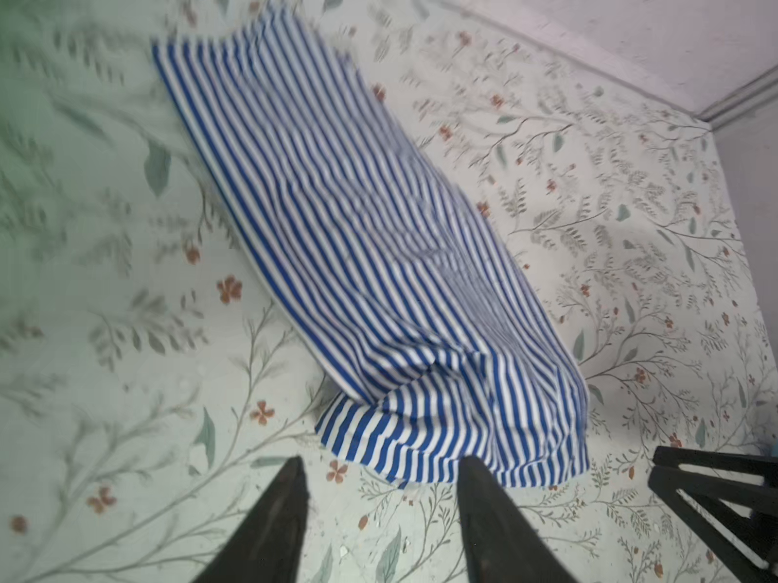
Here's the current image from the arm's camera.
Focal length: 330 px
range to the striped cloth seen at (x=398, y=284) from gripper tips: 174 millimeters
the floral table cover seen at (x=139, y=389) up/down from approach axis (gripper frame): down by 49 millimeters
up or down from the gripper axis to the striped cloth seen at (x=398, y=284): down
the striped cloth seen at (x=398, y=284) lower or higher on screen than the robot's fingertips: higher
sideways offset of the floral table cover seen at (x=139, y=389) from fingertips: left by 145 millimeters
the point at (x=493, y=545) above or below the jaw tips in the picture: below
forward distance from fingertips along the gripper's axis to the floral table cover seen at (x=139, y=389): 88 millimeters
